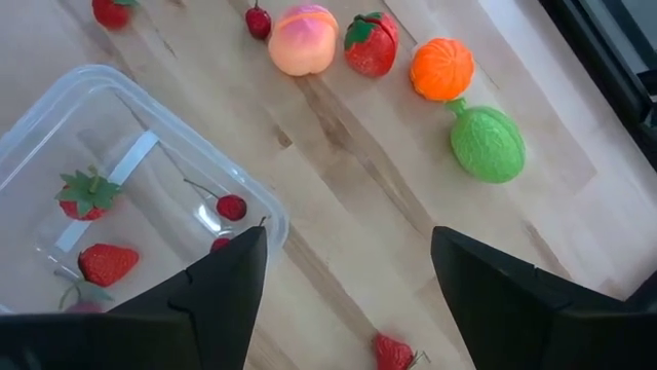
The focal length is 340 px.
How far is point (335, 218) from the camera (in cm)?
29.2
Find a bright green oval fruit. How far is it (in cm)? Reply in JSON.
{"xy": [487, 139], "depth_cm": 26.9}
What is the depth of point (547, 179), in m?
0.321
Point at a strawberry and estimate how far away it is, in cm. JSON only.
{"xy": [85, 196], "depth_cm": 23.6}
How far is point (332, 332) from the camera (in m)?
0.290
